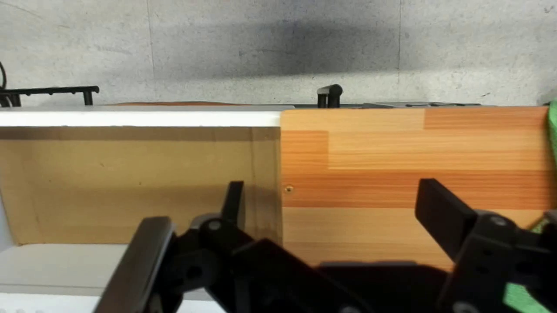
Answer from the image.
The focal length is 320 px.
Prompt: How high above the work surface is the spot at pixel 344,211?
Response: 0.000 meters

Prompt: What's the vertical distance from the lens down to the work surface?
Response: 0.243 meters

